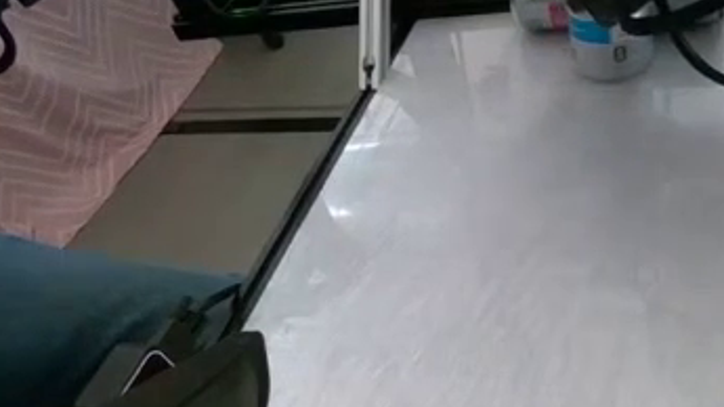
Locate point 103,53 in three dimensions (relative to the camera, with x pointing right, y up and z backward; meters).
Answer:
(-0.774, 0.449, -2.210)

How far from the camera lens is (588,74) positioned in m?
0.494

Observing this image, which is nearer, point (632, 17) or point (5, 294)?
point (632, 17)

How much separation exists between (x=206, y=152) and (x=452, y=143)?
170.5 centimetres

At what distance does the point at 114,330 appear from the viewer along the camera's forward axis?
696mm

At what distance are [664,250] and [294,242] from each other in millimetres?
235

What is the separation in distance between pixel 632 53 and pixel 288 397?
328mm

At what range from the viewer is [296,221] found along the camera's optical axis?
1.579 feet

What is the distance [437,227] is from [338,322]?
0.287 feet

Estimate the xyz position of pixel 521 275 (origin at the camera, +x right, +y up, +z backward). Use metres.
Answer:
(0.091, -0.041, -0.381)

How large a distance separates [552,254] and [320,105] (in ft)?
5.774

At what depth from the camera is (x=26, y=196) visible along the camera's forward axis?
6.538 feet

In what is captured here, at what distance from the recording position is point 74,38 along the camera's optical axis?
84.20 inches

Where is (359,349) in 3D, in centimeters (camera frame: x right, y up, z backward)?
(-0.1, -8.1, -37.9)

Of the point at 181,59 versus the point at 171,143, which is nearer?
the point at 171,143

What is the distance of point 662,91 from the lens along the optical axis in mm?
462

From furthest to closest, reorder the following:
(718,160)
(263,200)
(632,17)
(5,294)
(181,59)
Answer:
(181,59) > (263,200) > (5,294) > (718,160) > (632,17)

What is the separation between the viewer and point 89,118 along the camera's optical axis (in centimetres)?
215.6

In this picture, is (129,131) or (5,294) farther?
(129,131)

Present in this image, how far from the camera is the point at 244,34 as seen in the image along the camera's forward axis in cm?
72.5

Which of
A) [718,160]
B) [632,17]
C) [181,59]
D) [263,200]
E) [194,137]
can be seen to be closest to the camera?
[632,17]

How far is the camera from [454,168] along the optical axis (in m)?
0.469

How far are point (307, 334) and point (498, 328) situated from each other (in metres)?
0.112
